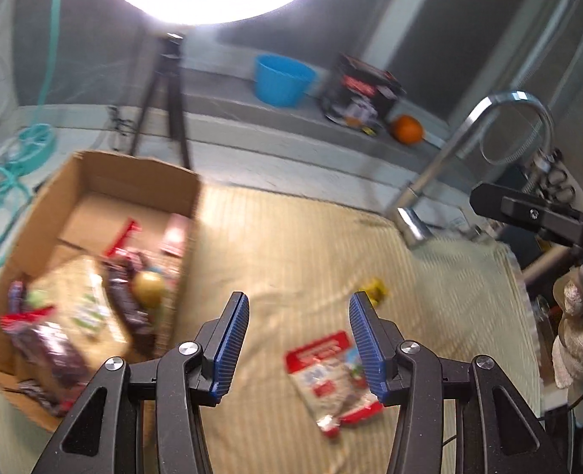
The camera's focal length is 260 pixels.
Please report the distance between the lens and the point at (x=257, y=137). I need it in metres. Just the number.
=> 0.432
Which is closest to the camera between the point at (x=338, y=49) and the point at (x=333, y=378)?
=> point at (x=333, y=378)
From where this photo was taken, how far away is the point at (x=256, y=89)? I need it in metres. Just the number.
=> 0.407
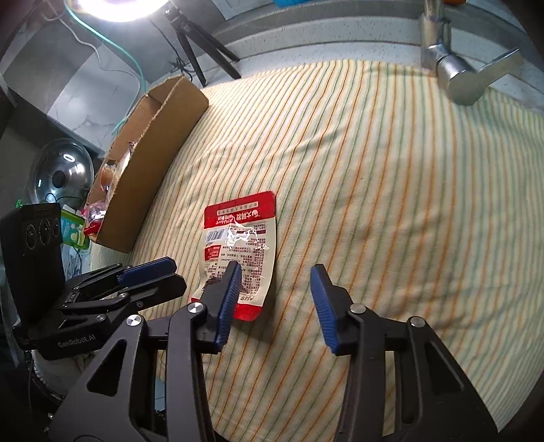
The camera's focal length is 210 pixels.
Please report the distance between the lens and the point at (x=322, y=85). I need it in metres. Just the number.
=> 0.193
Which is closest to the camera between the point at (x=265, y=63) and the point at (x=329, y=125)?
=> point at (x=329, y=125)
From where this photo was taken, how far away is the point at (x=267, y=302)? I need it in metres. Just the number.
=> 0.143
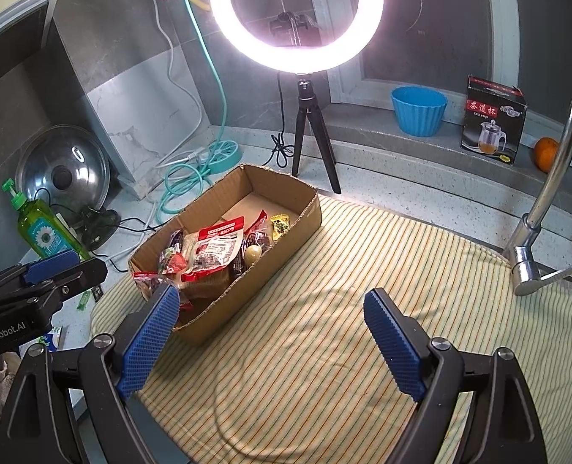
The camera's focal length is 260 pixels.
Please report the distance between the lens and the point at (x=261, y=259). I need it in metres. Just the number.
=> 0.297
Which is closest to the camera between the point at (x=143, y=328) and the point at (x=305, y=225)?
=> point at (x=143, y=328)
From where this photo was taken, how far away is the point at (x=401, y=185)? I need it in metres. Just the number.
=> 0.464
